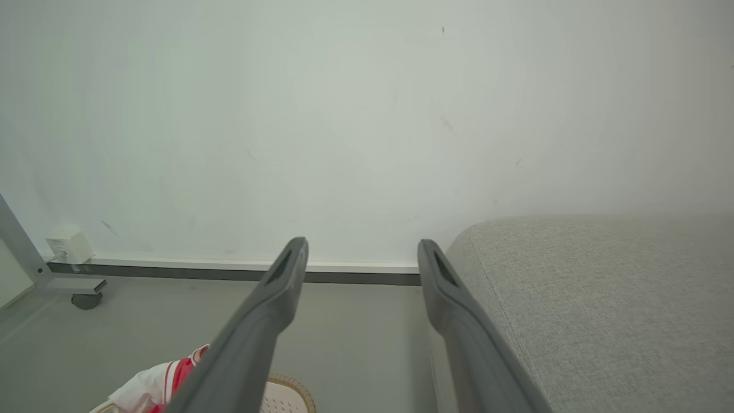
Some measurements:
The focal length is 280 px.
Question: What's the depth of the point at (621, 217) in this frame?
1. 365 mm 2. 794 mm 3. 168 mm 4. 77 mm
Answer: 1.

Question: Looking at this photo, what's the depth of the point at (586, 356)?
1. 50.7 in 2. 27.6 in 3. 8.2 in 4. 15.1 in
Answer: 3.

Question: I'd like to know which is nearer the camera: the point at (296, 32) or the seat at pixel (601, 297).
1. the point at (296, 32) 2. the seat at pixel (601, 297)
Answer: 2.

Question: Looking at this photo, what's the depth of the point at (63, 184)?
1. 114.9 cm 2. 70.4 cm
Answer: 2.

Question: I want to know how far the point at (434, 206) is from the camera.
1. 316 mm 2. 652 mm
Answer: 2.

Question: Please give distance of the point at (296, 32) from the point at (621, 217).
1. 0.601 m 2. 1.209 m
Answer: 1.

